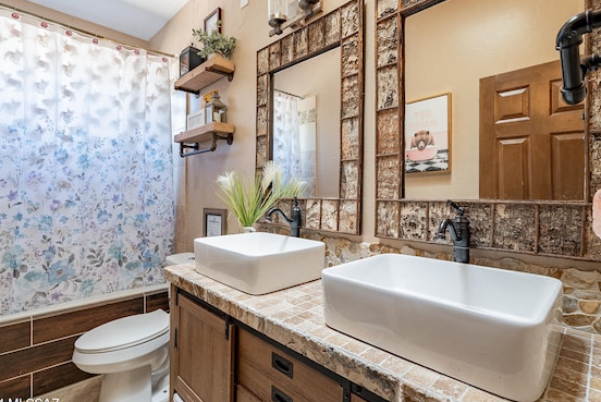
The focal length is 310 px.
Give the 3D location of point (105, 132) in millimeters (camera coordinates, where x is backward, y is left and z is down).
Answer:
(-2124, 1327, -470)

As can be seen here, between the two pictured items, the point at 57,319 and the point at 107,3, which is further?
the point at 107,3

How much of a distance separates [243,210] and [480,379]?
3.85 ft

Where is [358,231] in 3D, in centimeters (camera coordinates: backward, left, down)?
(-119, -23, 12)

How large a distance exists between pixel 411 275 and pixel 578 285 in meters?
0.40

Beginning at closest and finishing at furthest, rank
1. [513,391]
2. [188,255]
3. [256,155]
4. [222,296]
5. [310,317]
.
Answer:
[513,391] → [310,317] → [222,296] → [256,155] → [188,255]

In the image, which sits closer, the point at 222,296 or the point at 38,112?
the point at 222,296

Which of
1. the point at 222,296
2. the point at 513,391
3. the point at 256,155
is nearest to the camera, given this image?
the point at 513,391

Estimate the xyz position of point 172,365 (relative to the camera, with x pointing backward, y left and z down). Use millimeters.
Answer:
(-1299, 523, 673)

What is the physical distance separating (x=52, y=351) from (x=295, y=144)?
1941 mm

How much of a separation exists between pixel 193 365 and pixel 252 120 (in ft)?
3.97

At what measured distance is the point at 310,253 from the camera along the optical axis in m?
1.11

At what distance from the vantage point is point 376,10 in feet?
3.67

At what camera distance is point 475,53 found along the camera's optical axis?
930 mm

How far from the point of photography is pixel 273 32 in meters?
1.52

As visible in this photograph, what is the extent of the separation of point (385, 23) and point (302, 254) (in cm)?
89

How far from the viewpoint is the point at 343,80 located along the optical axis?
124 cm

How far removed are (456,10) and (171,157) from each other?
7.00ft

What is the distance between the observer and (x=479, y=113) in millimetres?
922

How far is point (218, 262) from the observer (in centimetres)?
110

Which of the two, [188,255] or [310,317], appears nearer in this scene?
[310,317]

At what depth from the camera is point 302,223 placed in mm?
1416

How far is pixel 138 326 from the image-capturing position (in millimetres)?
1805
